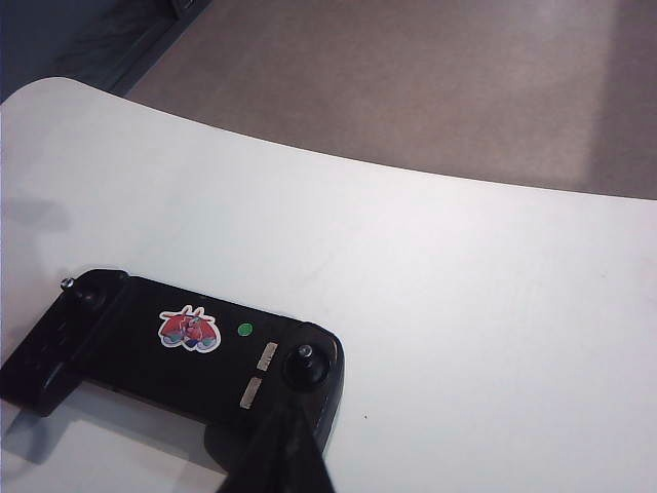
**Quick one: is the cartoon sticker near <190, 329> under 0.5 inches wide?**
nope

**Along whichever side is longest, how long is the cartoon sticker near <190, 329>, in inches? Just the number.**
1.6

